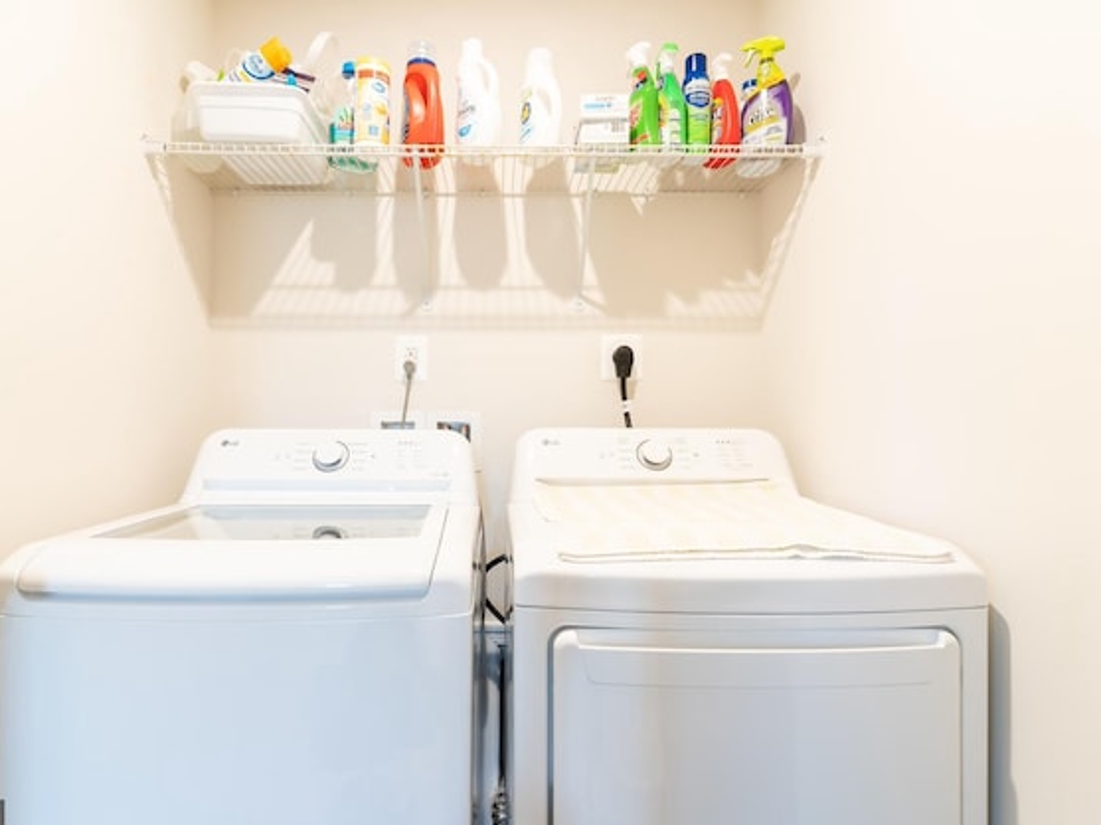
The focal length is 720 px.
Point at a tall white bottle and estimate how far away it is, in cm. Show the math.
Location: (477, 97)
Opposite edges: (473, 38), (479, 145)
Size in pixels = sqrt((479 - 473)^2 + (145 - 38)^2) = 107 px
True size ≈ 21.8 cm
Depth = focal length * true size / size in pixels = 720 * 21.8 / 107 = 146.7 cm
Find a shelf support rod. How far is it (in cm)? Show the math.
Location: (423, 234)
Opposite edges: (416, 153), (427, 309)
Size in pixels = sqrt((427 - 416)^2 + (309 - 153)^2) = 156 px
True size ≈ 36.6 cm
Depth = focal length * true size / size in pixels = 720 * 36.6 / 156 = 168.9 cm
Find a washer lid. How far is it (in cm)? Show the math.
Location: (246, 552)
Opposite edges: (20, 568), (439, 541)
Size in pixels = sqrt((439 - 20)^2 + (568 - 541)^2) = 420 px
True size ≈ 53.8 cm
Depth = focal length * true size / size in pixels = 720 * 53.8 / 420 = 92.2 cm
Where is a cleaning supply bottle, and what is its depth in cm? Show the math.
Location: (422, 105)
Opposite edges: (420, 42), (425, 167)
Size in pixels = sqrt((425 - 420)^2 + (167 - 42)^2) = 125 px
True size ≈ 25.3 cm
Depth = focal length * true size / size in pixels = 720 * 25.3 / 125 = 145.7 cm
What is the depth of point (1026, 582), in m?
0.930
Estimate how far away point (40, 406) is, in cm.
111.9
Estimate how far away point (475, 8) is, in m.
1.672
